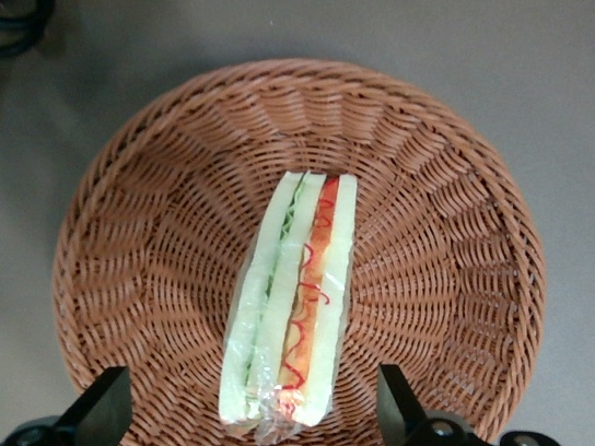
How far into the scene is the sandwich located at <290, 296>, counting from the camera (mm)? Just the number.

211

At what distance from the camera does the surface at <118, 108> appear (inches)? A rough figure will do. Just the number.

11

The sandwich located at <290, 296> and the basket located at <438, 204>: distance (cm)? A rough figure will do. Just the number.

13

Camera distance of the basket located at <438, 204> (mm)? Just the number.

276

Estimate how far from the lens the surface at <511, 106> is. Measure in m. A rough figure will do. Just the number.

0.28

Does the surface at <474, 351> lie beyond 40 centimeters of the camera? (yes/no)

no

